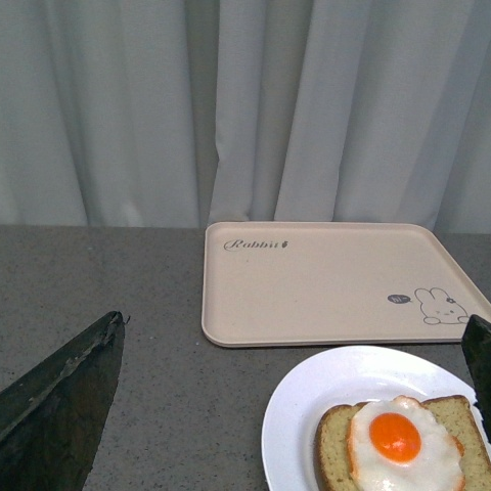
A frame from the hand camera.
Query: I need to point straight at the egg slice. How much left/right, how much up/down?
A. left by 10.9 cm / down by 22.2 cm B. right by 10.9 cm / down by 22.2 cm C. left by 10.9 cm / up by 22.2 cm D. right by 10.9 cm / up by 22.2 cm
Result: B. right by 10.9 cm / down by 22.2 cm
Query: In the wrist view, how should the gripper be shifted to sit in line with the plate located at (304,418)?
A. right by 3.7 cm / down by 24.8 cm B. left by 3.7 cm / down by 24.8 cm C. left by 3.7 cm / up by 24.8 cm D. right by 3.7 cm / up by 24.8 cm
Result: A. right by 3.7 cm / down by 24.8 cm
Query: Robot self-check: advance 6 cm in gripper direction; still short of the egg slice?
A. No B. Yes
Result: B. Yes
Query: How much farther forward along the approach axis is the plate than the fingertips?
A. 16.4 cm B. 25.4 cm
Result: A. 16.4 cm
